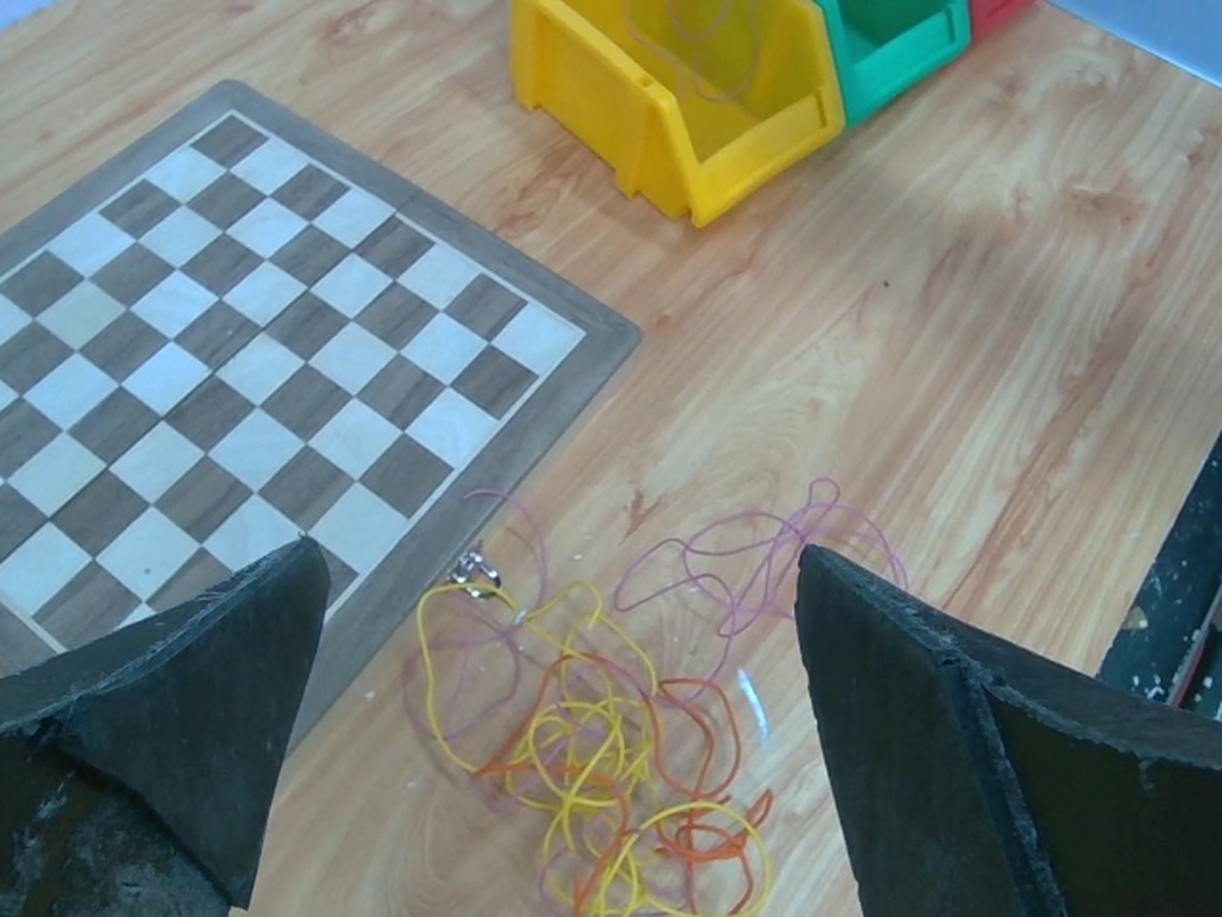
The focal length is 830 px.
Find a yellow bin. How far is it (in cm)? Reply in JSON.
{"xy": [737, 106], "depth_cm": 51.0}
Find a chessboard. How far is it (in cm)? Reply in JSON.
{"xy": [249, 354], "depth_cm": 38.3}
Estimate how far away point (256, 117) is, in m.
0.45
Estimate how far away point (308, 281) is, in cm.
40.4
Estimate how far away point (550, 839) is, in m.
0.32
